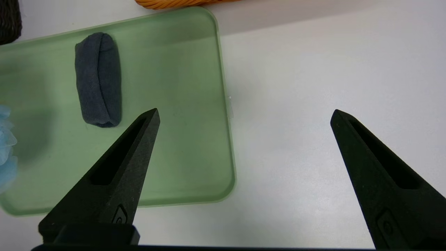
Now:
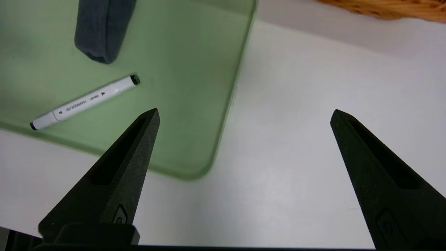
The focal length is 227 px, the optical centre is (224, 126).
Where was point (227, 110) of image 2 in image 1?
[228, 124]
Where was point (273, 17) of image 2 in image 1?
[236, 29]
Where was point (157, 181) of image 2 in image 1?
[192, 211]
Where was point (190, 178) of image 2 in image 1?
[219, 198]
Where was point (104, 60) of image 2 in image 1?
[111, 123]
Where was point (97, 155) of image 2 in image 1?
hidden
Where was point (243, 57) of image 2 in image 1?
[224, 73]
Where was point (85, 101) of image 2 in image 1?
hidden
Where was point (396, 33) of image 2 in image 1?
out of view
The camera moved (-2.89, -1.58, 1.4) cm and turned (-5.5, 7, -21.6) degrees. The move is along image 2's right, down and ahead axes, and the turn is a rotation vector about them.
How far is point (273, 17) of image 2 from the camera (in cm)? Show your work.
In image 1: (236, 29)
Lens distortion: small
Corrected for the turn = (236, 29) rotated by (5.5, -7, 21.6) degrees = (249, 10)
Shift in x = 249 - 273 = -24 px
Pixels from centre = 249 - 224 = 25 px
Depth = (focal length × move right - pixels from centre × move ahead) / shift = (227 × (-2.89) - 25 × 1.4) / (-24) = (-656.03 - 35) / (-24) = -691.03 / (-24) = 28.8 cm
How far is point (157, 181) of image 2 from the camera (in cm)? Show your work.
In image 1: (192, 211)
Lens distortion: small
Corrected for the turn = (192, 211) rotated by (5.5, -7, 21.6) degrees = (140, 167)
Shift in x = 140 - 157 = -17 px
Pixels from centre = 140 - 224 = -84 px
Depth = (focal length × move right - pixels from centre × move ahead) / shift = (227 × (-2.89) - (-84) × 1.4) / (-17) = (-656.03 - (-117.6)) / (-17) = -538.43 / (-17) = 31.7 cm
